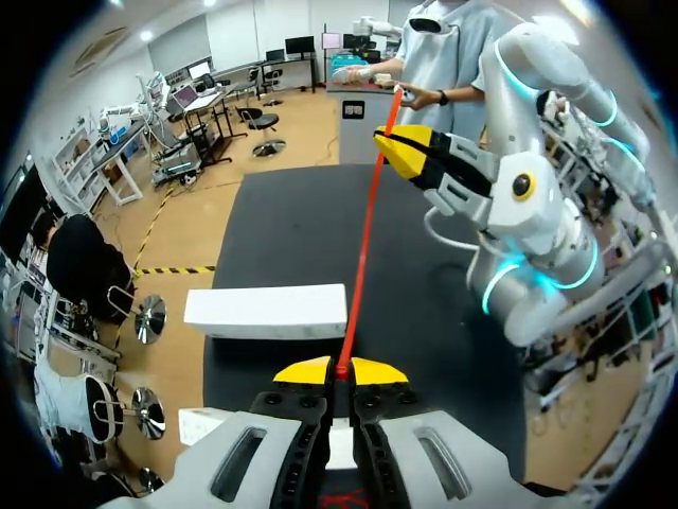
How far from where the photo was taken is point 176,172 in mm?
1834

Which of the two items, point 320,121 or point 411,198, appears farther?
point 320,121

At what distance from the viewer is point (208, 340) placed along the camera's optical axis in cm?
38.8

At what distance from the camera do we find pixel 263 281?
465mm

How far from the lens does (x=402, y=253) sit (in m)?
0.510

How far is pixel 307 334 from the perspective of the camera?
369 millimetres

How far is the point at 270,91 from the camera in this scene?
11.394 feet

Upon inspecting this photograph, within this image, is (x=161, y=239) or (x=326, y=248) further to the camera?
(x=161, y=239)

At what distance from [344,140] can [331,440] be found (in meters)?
1.770

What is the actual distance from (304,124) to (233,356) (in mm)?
2879

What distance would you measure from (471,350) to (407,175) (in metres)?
0.396

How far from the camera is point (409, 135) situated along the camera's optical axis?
16.4cm

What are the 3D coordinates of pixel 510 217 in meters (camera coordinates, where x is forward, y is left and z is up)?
(0.147, -0.138, 0.037)

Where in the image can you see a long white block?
[266,311]

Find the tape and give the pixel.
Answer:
(363,244)

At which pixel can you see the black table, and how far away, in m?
(285, 212), 0.571 m

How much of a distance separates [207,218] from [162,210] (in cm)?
74.1

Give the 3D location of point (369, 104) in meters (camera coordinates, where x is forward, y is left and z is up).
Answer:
(1.286, -0.176, 1.105)

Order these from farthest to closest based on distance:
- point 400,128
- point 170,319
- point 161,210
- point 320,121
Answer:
point 320,121
point 161,210
point 170,319
point 400,128

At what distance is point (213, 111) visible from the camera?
1968mm
